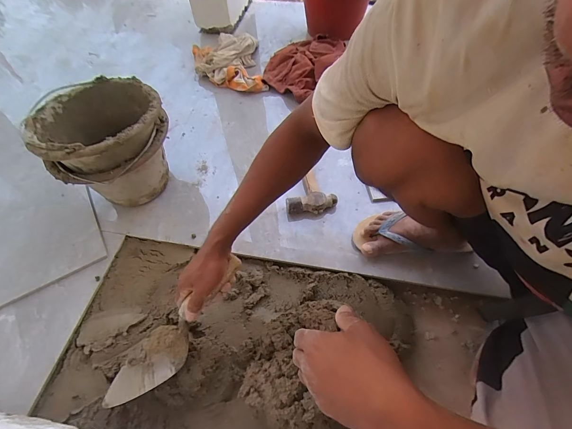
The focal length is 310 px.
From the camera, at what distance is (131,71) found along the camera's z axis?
3.507ft

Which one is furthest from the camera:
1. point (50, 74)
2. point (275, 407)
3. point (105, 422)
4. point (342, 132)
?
point (50, 74)

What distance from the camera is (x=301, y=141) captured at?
0.453 meters

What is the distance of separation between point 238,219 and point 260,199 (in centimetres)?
4.7

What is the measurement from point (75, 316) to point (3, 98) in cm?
89.4

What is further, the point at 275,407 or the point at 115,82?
the point at 115,82

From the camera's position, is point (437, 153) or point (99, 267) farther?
point (99, 267)

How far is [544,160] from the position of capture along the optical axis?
0.652ft

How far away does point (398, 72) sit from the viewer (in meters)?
0.230

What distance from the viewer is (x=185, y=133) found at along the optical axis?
881 millimetres

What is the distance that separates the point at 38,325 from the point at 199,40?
1.056 metres

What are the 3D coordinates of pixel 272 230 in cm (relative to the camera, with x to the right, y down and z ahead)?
(-3.0, 3.6, 69.7)

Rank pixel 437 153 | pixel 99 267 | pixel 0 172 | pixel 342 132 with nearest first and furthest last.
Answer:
pixel 437 153, pixel 342 132, pixel 99 267, pixel 0 172

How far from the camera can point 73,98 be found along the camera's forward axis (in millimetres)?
677

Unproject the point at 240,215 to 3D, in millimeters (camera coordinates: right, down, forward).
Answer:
(-71, 2, 480)

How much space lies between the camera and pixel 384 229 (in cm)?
63.9

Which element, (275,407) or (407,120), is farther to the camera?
(275,407)

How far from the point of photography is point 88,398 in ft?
1.759

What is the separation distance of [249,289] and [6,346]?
46.1 cm

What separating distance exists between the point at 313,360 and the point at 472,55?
0.267m

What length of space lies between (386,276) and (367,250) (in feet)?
0.211

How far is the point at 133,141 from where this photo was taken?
581 millimetres

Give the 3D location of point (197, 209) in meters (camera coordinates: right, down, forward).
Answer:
(-0.211, -0.012, 0.731)
